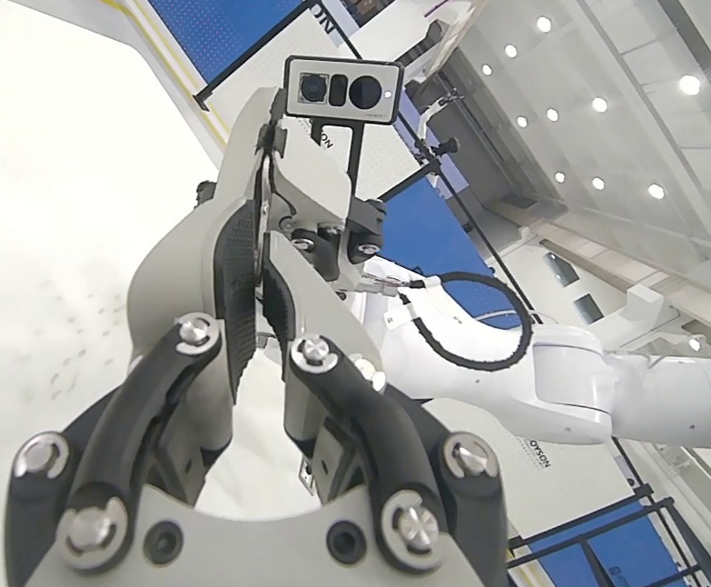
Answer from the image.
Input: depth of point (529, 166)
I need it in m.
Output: 6.999
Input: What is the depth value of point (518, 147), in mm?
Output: 6888
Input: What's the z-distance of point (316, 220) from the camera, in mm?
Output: 168
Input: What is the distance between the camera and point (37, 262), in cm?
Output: 25.8
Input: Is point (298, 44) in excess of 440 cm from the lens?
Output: Nope
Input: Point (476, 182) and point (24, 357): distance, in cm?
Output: 742.1
